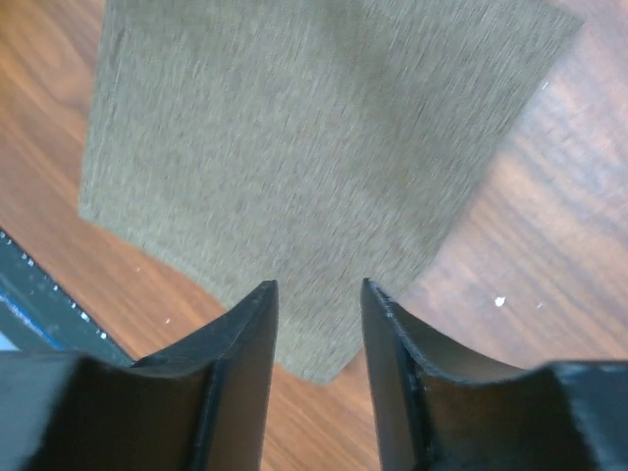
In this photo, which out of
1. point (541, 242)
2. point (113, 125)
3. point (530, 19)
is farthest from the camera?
point (113, 125)

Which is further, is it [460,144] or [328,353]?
[328,353]

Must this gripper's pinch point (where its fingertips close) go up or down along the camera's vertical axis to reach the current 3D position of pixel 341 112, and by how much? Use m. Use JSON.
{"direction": "up", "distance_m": 0.089}

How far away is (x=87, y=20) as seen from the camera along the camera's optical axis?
24.1 cm

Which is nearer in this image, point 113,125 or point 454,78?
point 454,78

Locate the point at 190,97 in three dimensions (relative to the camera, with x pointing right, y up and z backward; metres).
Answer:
(-0.081, 0.089, -0.237)

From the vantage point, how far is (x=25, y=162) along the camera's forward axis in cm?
30.4

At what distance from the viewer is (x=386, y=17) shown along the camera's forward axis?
189 mm

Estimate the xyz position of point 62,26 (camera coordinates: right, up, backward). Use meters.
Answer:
(-0.169, 0.140, -0.248)

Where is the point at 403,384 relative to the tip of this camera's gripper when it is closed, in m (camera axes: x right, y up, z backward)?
(0.017, -0.009, 0.077)

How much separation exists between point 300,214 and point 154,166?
4.31 inches

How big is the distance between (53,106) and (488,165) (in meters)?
0.295

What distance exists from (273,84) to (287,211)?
7.5 cm

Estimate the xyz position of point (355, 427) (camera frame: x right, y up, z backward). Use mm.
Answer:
(26, -143, -296)

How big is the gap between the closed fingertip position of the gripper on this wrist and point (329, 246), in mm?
96

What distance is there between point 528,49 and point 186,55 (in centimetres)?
18.5

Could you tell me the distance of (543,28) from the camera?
17.2 cm

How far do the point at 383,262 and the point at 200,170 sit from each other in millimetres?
132

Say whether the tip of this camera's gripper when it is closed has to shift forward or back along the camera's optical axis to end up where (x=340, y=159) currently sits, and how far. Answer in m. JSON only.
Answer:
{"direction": "forward", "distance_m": 0.072}

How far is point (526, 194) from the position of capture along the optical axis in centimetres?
20.0

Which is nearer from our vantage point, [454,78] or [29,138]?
[454,78]

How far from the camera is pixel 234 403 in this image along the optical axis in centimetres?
7.7

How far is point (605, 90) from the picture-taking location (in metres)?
0.174

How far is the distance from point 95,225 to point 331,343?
20.7 cm

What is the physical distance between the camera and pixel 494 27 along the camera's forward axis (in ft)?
0.584

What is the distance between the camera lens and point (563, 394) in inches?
1.24

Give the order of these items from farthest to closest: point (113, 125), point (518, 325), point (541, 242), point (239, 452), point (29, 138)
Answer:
point (29, 138), point (113, 125), point (518, 325), point (541, 242), point (239, 452)
